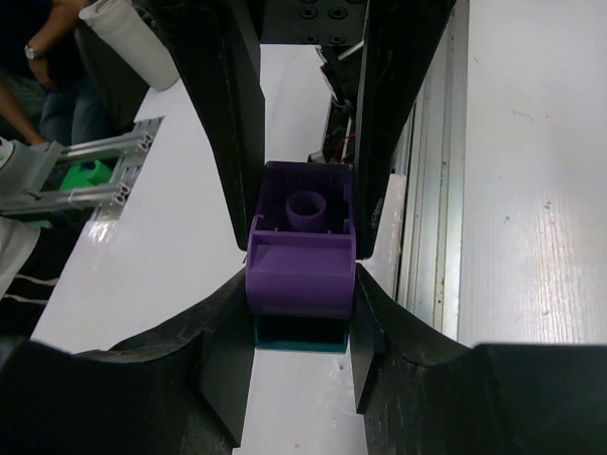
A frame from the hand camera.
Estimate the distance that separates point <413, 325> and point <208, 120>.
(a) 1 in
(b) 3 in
(b) 3 in
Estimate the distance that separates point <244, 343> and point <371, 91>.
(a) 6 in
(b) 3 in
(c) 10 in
(b) 3 in
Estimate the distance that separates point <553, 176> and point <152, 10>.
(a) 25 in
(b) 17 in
(b) 17 in
